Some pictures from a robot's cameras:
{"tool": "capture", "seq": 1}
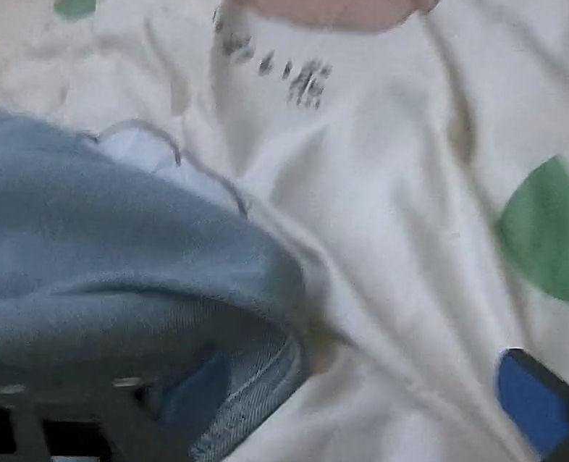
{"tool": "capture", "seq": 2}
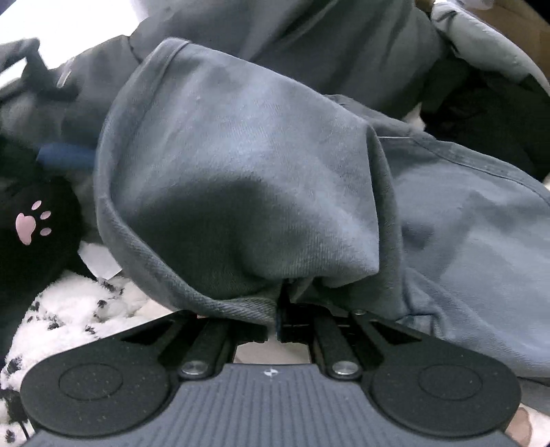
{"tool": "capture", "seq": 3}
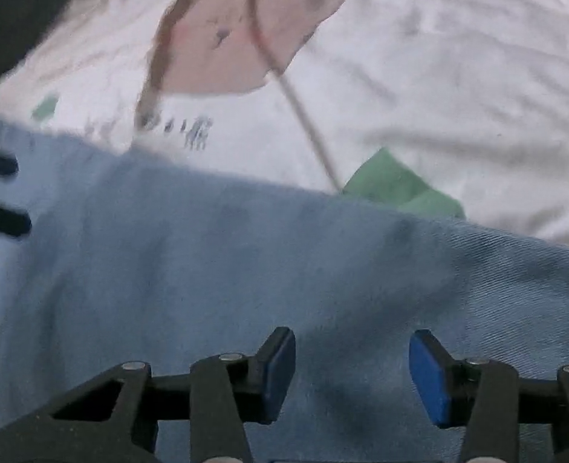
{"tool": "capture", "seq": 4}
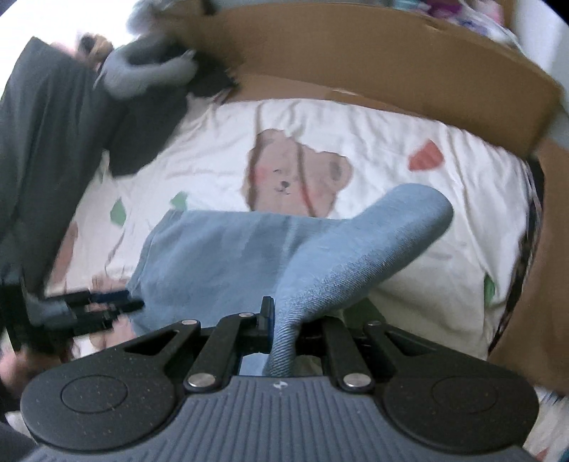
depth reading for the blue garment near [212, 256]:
387 mm
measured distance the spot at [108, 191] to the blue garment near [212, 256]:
425 mm
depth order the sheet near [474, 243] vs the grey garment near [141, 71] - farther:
the grey garment
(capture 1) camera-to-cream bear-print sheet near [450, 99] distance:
240 mm
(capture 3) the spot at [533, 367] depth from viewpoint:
153 mm
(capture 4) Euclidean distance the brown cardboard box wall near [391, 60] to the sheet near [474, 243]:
347 mm
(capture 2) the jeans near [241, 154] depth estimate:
75 mm
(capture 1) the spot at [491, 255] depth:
203 mm
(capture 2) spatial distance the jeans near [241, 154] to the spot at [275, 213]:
21 mm
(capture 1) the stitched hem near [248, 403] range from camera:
207 mm
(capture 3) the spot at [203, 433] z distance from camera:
68 mm
